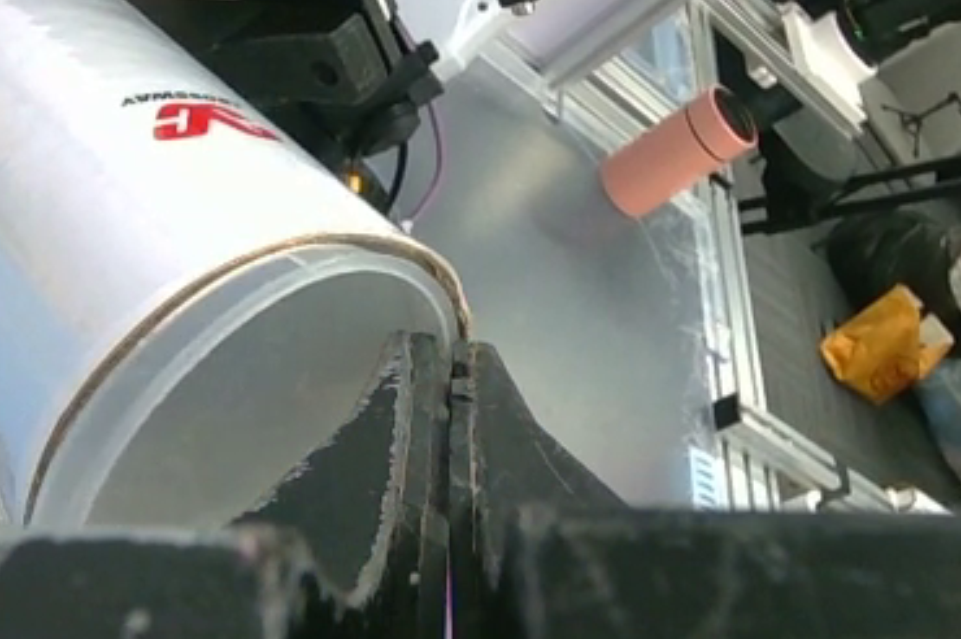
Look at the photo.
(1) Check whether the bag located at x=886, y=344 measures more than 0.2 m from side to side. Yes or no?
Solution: Yes
